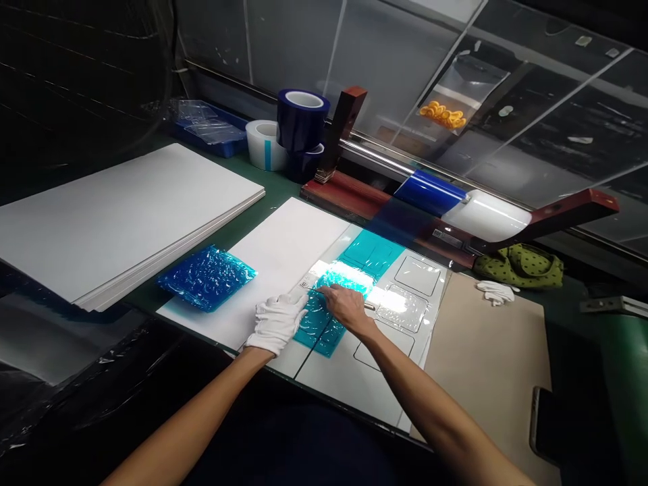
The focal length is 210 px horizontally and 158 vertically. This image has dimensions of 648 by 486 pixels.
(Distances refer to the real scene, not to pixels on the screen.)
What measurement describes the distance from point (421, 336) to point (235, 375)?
411mm

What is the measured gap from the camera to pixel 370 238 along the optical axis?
59.2 centimetres

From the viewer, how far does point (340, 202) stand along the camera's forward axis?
1.995 ft

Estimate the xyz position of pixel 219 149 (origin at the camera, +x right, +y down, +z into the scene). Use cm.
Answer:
(-32.0, -38.1, 64.2)

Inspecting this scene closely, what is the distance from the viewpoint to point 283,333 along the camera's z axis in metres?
0.376

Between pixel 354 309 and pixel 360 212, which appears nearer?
pixel 354 309

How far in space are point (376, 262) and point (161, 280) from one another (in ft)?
1.612

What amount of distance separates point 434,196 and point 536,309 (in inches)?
21.92

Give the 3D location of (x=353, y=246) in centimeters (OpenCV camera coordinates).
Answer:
(8.2, 1.3, 57.6)

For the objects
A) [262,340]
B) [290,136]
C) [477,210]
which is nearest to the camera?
[262,340]

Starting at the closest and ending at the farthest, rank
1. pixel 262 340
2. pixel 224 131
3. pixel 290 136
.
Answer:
pixel 262 340 → pixel 290 136 → pixel 224 131

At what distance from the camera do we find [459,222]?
49.1 centimetres

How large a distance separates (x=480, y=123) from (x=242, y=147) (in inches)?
26.17

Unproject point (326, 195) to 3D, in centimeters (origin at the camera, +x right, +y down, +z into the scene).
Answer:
(0.7, -18.7, 61.7)

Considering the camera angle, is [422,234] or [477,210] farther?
[422,234]

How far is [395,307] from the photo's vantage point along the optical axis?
1.301 m

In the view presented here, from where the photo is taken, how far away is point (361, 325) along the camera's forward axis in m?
0.363

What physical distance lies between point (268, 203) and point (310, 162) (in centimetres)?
20.1

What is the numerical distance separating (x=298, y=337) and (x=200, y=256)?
305 millimetres

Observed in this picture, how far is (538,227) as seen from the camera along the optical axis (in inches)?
17.82

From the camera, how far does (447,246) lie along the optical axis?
61.3 cm

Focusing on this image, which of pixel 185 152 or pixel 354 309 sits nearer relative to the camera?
pixel 354 309

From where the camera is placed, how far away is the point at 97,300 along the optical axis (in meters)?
0.394
